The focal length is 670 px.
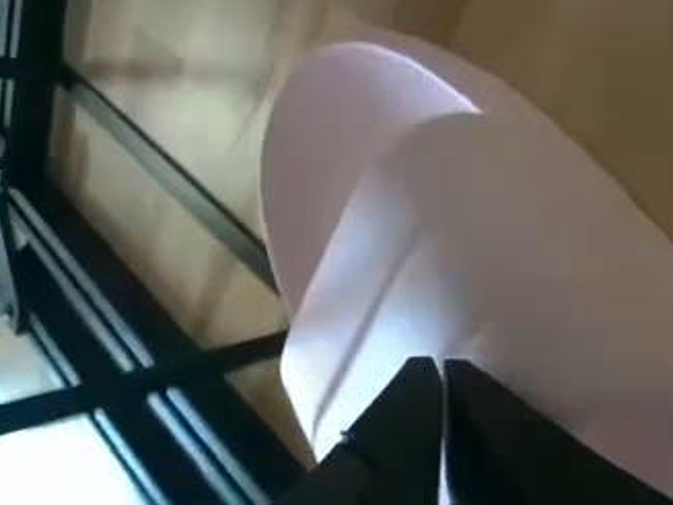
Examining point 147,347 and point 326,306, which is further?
point 147,347

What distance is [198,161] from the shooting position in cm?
26.1

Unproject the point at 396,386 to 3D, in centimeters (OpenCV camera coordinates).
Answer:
(0.8, 1.9, 9.2)

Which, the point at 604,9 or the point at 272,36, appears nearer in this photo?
the point at 604,9

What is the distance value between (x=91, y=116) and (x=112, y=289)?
0.079 metres

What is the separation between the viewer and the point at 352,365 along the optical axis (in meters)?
0.140

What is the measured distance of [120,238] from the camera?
0.998ft

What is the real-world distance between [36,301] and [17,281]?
19 mm

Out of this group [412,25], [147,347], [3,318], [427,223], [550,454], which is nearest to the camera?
[550,454]

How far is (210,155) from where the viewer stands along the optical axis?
256 mm

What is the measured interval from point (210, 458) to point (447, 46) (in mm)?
176

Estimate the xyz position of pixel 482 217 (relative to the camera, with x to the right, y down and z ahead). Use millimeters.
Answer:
(28, -7, 126)

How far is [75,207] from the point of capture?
1.077 ft

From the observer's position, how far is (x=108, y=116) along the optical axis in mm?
300

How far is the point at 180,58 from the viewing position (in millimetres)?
261

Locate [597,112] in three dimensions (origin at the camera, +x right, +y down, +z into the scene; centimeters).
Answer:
(6.2, -3.3, 15.6)

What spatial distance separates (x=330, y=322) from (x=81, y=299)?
218 mm

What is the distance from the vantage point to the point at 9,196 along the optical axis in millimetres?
365

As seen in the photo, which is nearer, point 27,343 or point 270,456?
point 270,456

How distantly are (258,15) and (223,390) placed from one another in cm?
14.0

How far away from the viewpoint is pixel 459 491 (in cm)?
8.5

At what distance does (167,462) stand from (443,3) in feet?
0.680

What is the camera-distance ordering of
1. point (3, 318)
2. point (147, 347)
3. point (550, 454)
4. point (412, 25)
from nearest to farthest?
point (550, 454) < point (412, 25) < point (147, 347) < point (3, 318)
